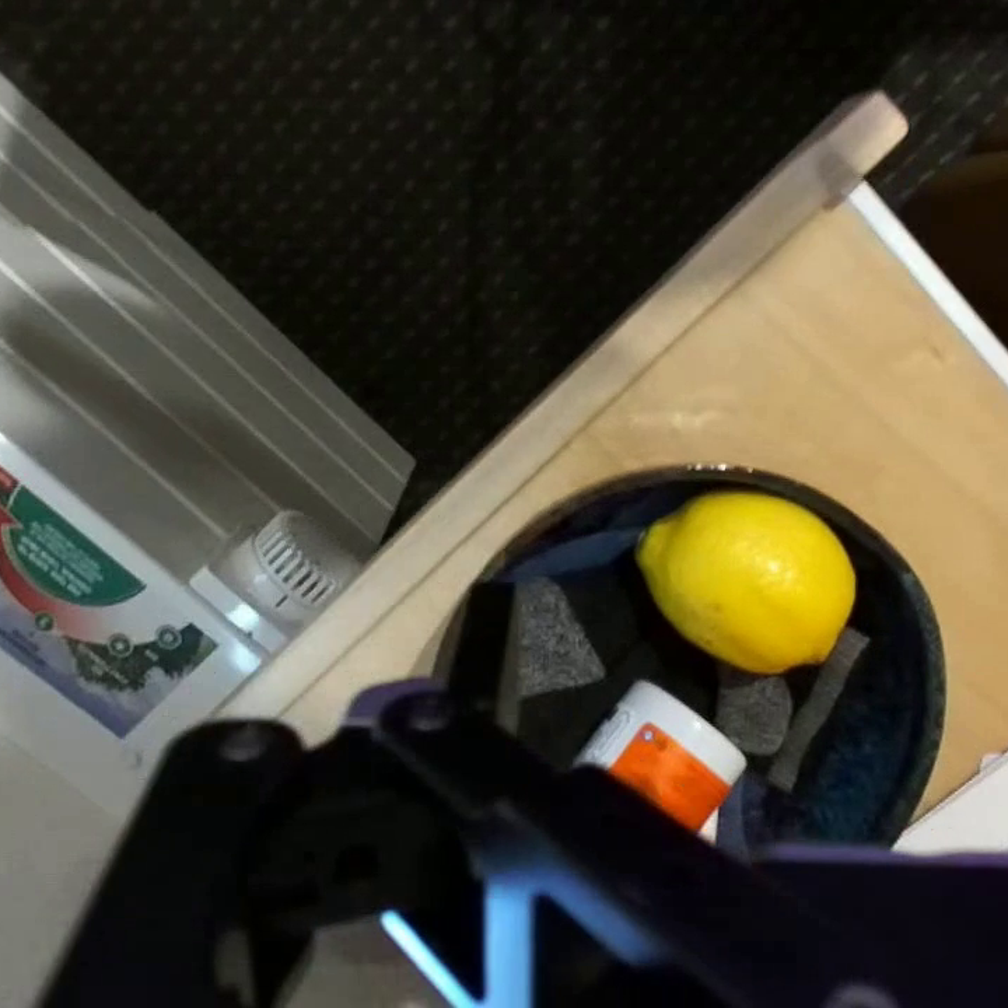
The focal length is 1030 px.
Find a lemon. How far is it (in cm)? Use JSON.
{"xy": [745, 564], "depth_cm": 34.3}
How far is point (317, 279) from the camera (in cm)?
107.8
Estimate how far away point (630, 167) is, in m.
1.058
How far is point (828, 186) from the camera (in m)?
0.371
